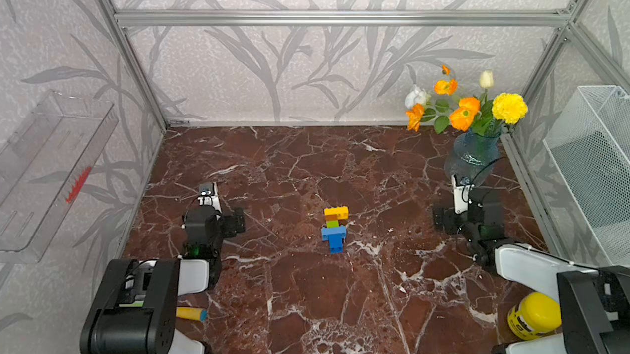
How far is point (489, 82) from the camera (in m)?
0.945
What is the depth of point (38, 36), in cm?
73.8
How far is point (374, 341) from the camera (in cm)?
80.7
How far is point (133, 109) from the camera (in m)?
1.102
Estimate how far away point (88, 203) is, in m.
0.899
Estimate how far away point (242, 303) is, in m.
0.863
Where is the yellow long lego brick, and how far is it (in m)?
(340, 212), 0.994 m
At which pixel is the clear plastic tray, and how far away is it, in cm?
(16, 199), 68.6 cm
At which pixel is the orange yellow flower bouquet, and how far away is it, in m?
(484, 115), 0.889 m
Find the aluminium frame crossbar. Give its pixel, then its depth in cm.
(469, 18), 98.0 cm
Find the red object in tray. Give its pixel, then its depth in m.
(82, 177), 0.701 m
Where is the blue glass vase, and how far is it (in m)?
(471, 157), 0.994 m
